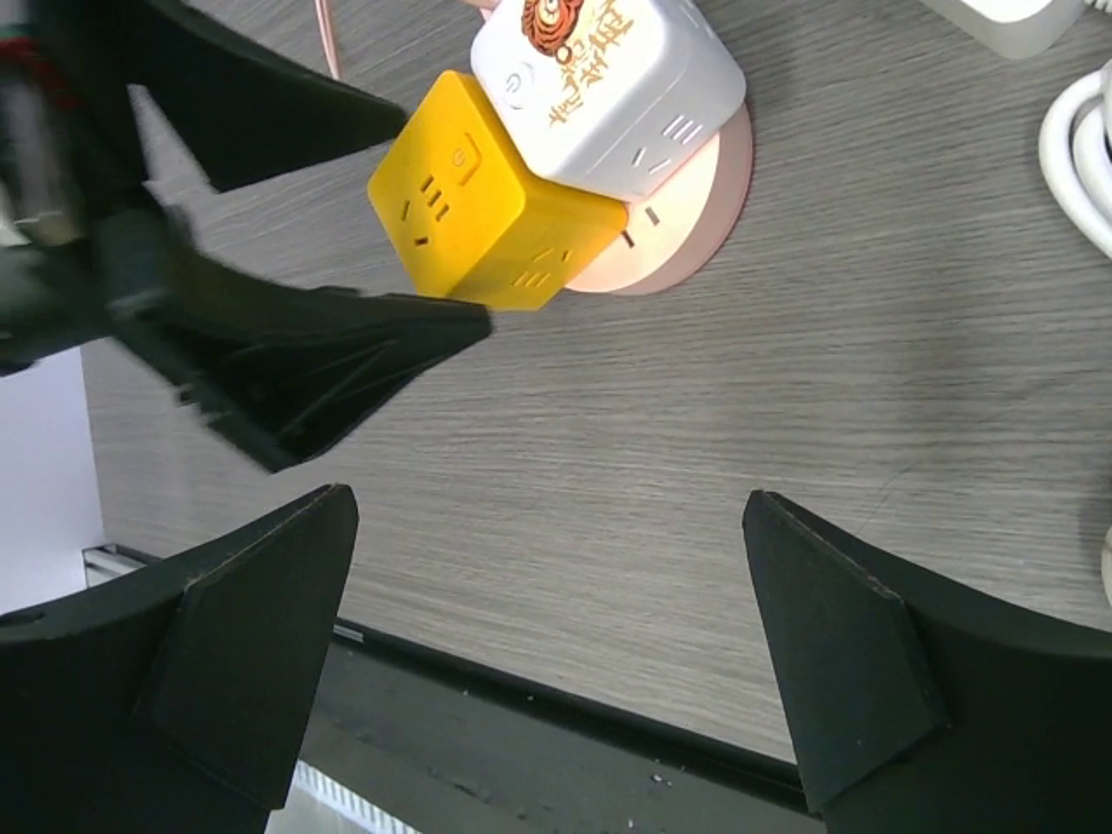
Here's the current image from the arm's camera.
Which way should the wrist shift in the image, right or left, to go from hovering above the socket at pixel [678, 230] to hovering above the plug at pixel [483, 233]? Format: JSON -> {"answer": "left"}
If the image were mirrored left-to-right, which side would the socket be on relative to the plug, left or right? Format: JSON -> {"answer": "left"}
